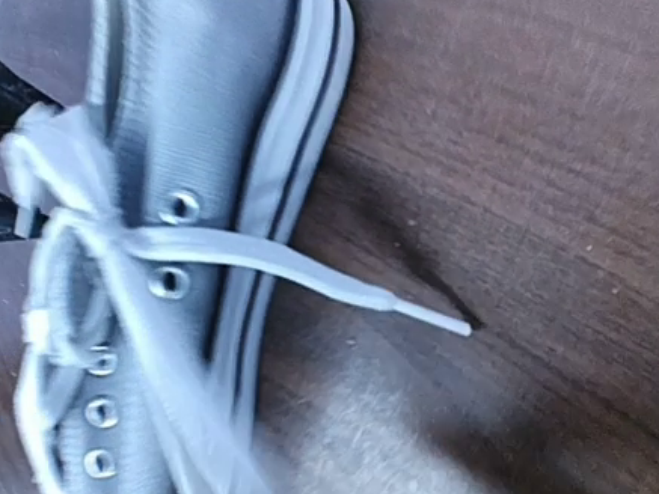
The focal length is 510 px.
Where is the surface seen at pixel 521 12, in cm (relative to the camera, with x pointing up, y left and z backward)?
(5.9, -4.8, -11.3)

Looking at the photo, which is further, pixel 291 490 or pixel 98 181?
pixel 291 490

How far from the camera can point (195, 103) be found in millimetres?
113

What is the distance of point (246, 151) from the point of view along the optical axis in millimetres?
126

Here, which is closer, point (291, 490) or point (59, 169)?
point (59, 169)

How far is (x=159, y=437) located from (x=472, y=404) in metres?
0.081

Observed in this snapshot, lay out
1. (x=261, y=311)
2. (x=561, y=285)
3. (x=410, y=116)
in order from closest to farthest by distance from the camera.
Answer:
1. (x=561, y=285)
2. (x=410, y=116)
3. (x=261, y=311)

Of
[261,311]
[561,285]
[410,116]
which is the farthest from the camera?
[261,311]

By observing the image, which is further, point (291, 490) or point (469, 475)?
point (291, 490)

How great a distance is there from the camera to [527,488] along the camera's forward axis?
0.103 meters

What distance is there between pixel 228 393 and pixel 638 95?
5.23 inches

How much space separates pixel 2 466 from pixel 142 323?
29.4 centimetres

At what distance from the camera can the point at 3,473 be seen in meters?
0.284

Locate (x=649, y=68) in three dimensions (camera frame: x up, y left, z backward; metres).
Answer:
(0.040, -0.072, -0.095)

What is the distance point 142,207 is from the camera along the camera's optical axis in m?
0.115

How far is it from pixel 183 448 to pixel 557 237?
0.344 feet

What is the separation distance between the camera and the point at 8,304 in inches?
10.99

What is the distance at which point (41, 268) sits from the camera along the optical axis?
0.111m

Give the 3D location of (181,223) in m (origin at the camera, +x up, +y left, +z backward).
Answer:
(0.006, 0.034, -0.116)

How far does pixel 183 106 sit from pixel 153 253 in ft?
0.114

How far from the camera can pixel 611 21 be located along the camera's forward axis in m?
0.100

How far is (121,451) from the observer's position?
4.92 inches
